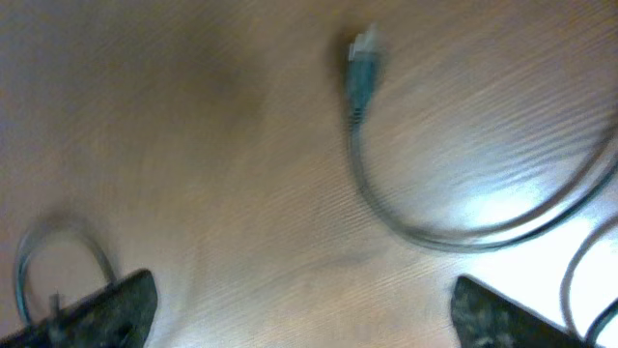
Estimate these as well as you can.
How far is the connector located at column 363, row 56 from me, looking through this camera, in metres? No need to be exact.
0.19 metres.
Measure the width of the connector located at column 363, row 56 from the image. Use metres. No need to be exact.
I'd say 0.02 metres.
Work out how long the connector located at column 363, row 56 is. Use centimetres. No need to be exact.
I'd say 6 centimetres.
